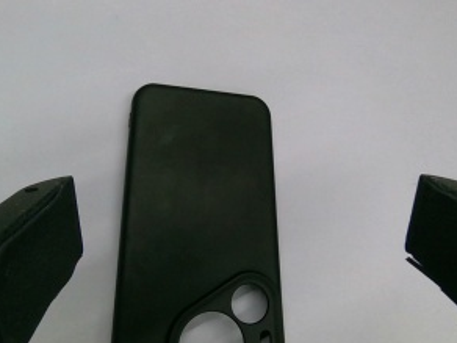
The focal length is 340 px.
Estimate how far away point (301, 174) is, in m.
0.199
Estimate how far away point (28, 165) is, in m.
0.166
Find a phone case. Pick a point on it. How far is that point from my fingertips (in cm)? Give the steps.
Where the fingertips would meet: pixel (252, 194), depth ≈ 11.2 cm
Phone case: pixel (197, 251), depth ≈ 16.3 cm
Ahead = object depth - fingertip depth = 16.3 - 11.2 = 5.1 cm
Right of the fingertips ≈ -2.1 cm
Down from the fingertips ≈ 2.8 cm
Distance = sqrt(ahead^2 + right^2 + down^2) = sqrt(5.1^2 + (-2.1)^2 + 2.8^2) = 6.2 cm
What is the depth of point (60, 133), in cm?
17.4
